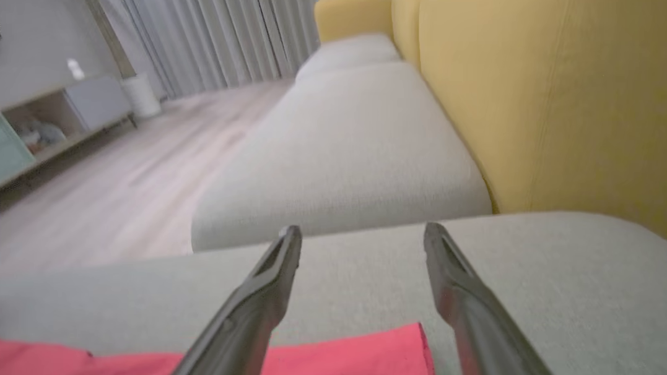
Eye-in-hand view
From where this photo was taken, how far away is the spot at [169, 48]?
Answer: 339 centimeters
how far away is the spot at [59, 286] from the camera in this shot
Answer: 41 centimeters
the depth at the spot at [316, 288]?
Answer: 31 centimeters
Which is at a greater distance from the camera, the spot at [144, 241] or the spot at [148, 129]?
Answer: the spot at [148, 129]
